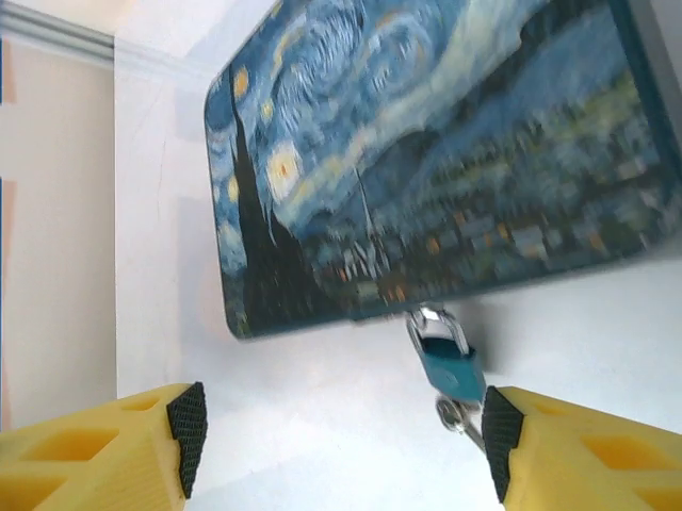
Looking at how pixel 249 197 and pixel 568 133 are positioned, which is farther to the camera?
pixel 249 197

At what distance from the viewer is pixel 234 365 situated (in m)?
0.34

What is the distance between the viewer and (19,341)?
59.4 cm

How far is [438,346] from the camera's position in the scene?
169 millimetres

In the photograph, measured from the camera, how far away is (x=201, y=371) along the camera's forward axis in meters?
0.39

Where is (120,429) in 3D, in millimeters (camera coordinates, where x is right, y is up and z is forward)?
(-37, -30, 70)

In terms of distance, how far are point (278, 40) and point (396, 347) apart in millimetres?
151

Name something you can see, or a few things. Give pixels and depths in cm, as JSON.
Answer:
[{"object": "tin", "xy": [427, 160], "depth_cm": 11.1}, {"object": "key", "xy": [454, 411], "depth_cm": 18.5}]

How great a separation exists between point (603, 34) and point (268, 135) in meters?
0.12

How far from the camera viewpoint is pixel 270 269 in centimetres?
16.7

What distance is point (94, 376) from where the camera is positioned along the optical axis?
65.2 centimetres

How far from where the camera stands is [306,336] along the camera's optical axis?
0.887 feet

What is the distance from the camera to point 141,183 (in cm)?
52.7

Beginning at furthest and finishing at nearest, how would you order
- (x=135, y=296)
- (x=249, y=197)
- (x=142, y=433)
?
(x=135, y=296) > (x=249, y=197) > (x=142, y=433)

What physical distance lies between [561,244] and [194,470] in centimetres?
9.1

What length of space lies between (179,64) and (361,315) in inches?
16.40

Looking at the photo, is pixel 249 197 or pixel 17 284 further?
pixel 17 284

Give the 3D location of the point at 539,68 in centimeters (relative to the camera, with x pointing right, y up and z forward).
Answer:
(4.4, 4.1, 9.0)
